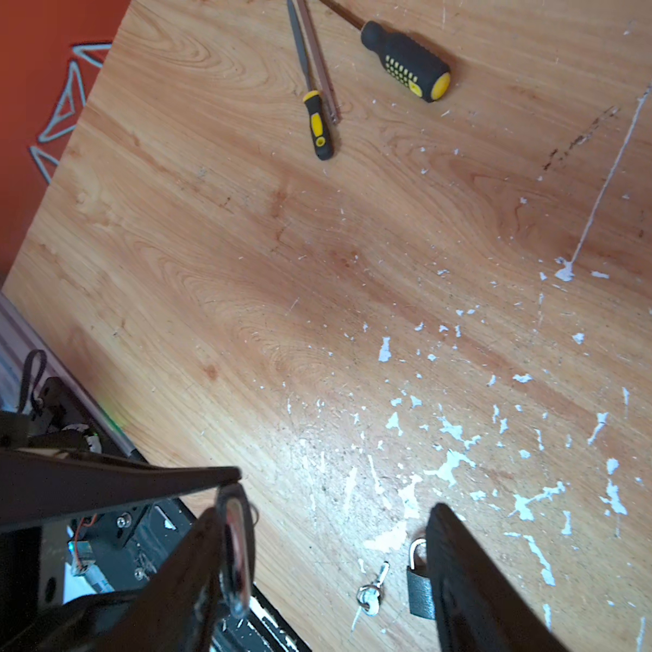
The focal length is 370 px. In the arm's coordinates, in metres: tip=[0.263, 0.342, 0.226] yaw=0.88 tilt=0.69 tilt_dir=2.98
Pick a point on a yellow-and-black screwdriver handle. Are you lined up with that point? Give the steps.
Yellow-and-black screwdriver handle: pixel (413, 64)
Going straight down, the gripper lands at: (426, 415)
Offset right in the picture ≈ 0.002 m
Offset up in the picture ≈ 0.256 m
Picture right, in the arm's axes = (cos(yaw), sin(yaw)) = (cos(0.88), sin(0.88)) = (0.637, 0.771)
Picture up, in the arm's axes = (-sin(yaw), cos(yaw)) = (-0.771, 0.637)
Move = offset right * picture right + offset up * picture up = 0.002 * (0.637, 0.771) + 0.256 * (-0.771, 0.637) = (-0.196, 0.165) m
New position = tip + move = (0.263, 0.342) + (-0.196, 0.165) = (0.067, 0.507) m
Length of the move = sqrt((-0.196)^2 + 0.165^2) = 0.256 m
Lined up (within 0.02 m)? 0.256 >= 0.02, so no
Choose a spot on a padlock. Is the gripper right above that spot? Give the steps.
Padlock: pixel (420, 609)
Going straight down, the gripper lands at: (426, 415)
Offset right in the picture ≈ -0.007 m
Offset up in the picture ≈ -0.129 m
Picture right, in the arm's axes = (cos(yaw), sin(yaw)) = (cos(0.88), sin(0.88)) = (0.637, 0.771)
Picture up, in the arm's axes = (-sin(yaw), cos(yaw)) = (-0.771, 0.637)
Move = offset right * picture right + offset up * picture up = -0.007 * (0.637, 0.771) + (-0.129) * (-0.771, 0.637) = (0.095, -0.088) m
New position = tip + move = (0.263, 0.342) + (0.095, -0.088) = (0.358, 0.254) m
Length of the move = sqrt(0.095^2 + (-0.088)^2) = 0.129 m
Lined up (within 0.02 m)? 0.129 >= 0.02, so no
